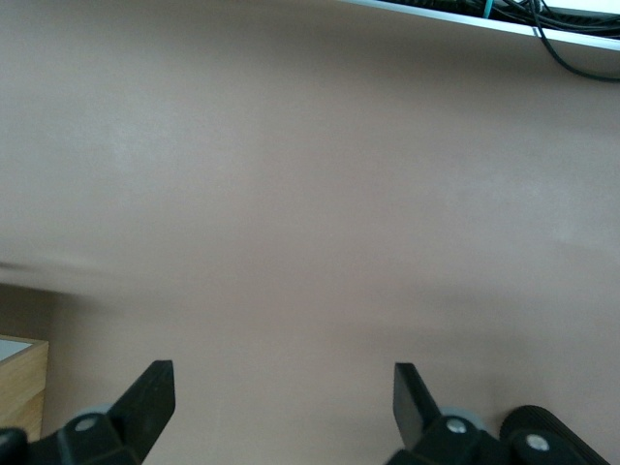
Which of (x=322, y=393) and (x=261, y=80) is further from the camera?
(x=322, y=393)

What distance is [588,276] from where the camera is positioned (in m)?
0.562

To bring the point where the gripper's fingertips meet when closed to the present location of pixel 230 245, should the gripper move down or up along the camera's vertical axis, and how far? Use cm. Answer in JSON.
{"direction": "up", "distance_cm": 4.3}

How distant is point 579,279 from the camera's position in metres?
0.562

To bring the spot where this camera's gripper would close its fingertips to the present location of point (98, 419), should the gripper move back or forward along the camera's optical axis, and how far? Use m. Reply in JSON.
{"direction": "back", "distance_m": 0.056}

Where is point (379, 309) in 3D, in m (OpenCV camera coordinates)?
(0.100, 0.113, 0.560)

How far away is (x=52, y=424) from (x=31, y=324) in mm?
159

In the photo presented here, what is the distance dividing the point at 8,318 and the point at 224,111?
44.4cm

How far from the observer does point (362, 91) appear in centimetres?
53.7

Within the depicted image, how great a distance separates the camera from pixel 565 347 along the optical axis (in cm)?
57.0

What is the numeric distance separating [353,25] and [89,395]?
0.672m

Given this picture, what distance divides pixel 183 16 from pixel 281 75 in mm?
160

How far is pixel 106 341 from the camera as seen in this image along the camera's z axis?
21.95 inches

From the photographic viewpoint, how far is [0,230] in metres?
0.543

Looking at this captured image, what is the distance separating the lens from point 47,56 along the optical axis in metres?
0.526

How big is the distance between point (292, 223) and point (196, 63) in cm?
26.5

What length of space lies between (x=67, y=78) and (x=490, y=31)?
61.0 centimetres

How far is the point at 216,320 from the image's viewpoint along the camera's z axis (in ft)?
1.829

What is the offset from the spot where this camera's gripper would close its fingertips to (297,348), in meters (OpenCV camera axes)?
(-0.011, 0.112, 0.399)

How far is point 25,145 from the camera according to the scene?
53.5 cm

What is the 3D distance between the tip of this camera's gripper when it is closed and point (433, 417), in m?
0.070

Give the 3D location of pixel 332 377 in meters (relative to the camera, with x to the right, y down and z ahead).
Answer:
(0.031, 0.217, 0.567)

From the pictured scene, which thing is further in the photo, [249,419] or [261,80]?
[249,419]

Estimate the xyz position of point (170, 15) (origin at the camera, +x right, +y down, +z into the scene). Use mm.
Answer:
(-200, -308, 525)
